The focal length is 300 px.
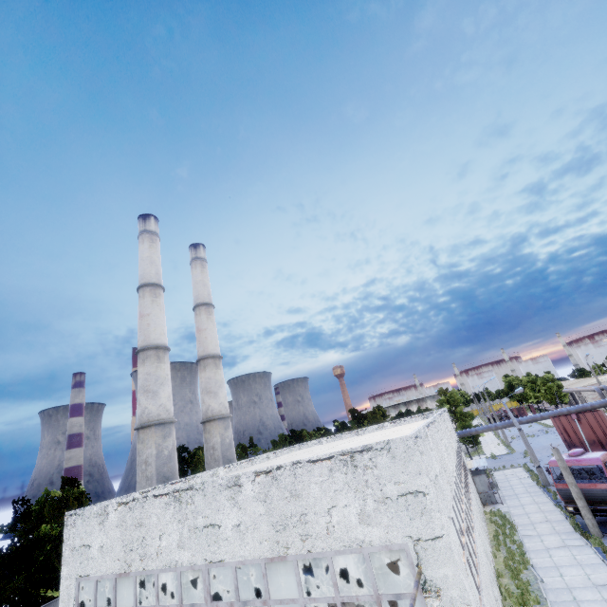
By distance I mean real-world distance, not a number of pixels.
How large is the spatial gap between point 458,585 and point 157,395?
22.4 m

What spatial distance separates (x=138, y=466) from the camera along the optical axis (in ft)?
72.7

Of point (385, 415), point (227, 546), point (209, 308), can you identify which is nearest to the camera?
point (227, 546)

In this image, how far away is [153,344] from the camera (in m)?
25.8

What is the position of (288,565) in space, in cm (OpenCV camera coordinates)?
(-54, 955, 1105)

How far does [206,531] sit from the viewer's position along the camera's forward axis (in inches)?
473

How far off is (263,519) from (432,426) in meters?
8.94

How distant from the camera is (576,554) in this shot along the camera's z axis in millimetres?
15820

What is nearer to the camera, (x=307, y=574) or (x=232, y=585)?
(x=307, y=574)

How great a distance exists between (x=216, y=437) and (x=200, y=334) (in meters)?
10.6

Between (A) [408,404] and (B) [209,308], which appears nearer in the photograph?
(B) [209,308]

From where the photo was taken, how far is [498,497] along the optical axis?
2675 cm

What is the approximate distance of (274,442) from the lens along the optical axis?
47500mm

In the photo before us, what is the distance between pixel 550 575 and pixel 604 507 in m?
5.51

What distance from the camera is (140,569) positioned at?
12.9 m

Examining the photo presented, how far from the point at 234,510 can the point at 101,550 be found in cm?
795

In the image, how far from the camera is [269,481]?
11.4 m

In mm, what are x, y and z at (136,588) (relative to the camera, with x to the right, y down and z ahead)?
(-7080, 12054, 12836)

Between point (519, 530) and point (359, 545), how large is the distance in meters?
17.5

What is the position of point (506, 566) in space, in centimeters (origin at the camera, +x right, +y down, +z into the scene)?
(1078, 1394, 1608)

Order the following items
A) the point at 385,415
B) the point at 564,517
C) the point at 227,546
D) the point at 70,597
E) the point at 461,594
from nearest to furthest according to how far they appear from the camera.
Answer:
1. the point at 461,594
2. the point at 227,546
3. the point at 70,597
4. the point at 564,517
5. the point at 385,415

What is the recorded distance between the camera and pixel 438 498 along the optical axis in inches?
374

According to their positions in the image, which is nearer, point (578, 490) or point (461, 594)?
point (461, 594)
